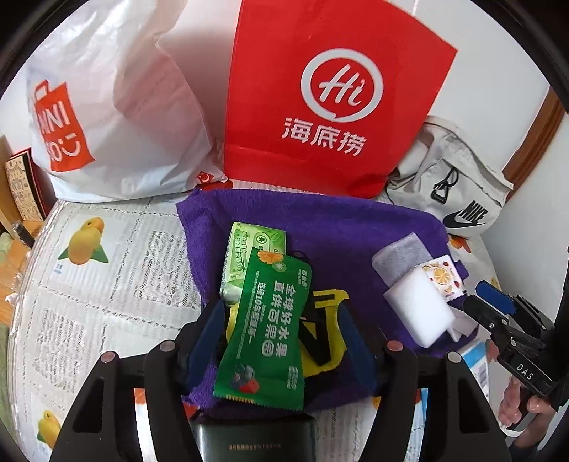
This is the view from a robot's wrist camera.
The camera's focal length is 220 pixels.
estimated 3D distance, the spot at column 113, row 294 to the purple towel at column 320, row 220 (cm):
24
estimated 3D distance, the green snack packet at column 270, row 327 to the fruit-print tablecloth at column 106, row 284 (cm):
17
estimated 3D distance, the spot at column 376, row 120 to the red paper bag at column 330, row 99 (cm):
6
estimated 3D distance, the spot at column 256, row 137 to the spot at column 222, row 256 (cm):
14
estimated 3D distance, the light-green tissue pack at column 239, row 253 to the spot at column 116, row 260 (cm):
14
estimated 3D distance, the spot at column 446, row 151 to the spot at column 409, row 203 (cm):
11
